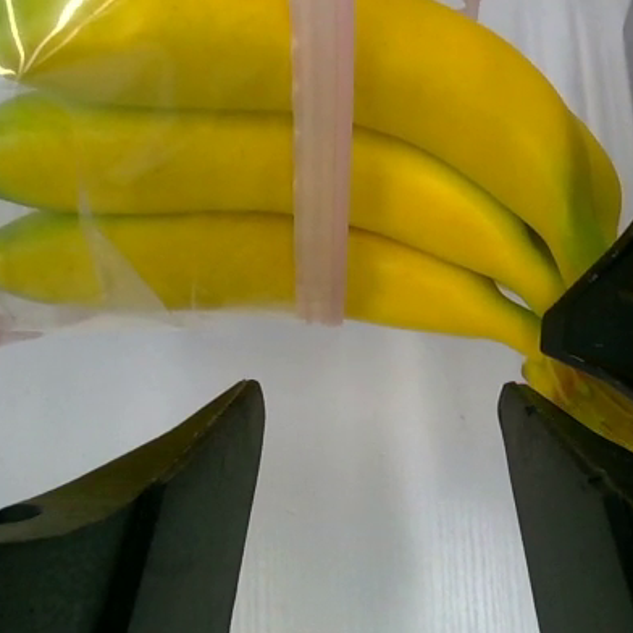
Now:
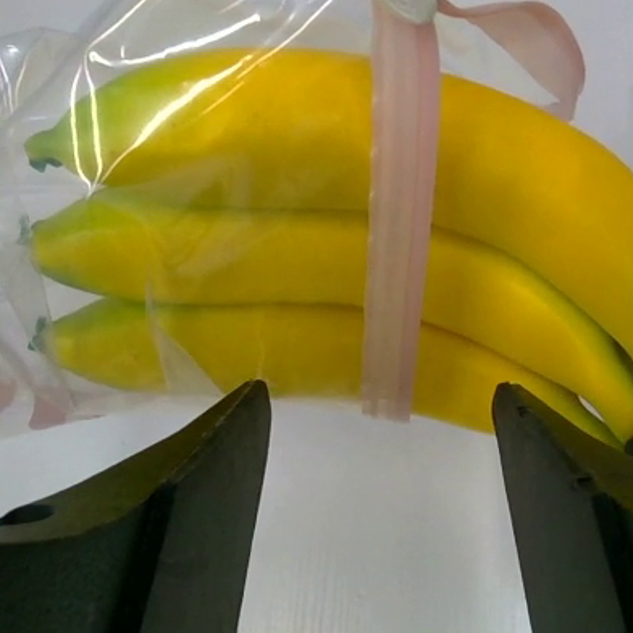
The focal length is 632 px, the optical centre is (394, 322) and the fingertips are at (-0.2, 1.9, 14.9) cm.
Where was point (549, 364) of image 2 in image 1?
[468, 254]
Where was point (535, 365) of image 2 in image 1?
[453, 257]
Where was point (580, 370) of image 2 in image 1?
[497, 258]
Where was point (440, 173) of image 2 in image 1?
[357, 70]
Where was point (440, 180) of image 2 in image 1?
[358, 77]
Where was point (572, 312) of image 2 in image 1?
[486, 201]
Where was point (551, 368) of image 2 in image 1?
[470, 259]
